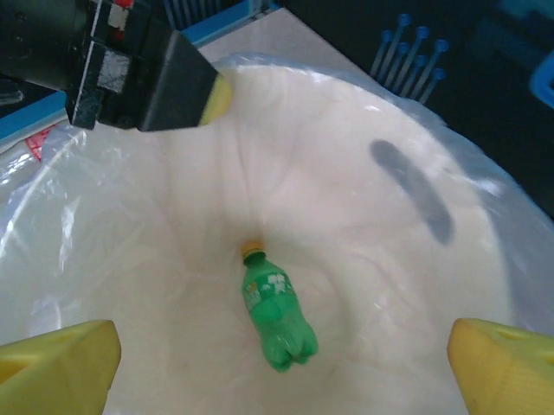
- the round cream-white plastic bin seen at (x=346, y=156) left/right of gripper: right
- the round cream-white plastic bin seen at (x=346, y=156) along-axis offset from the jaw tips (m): 0.20
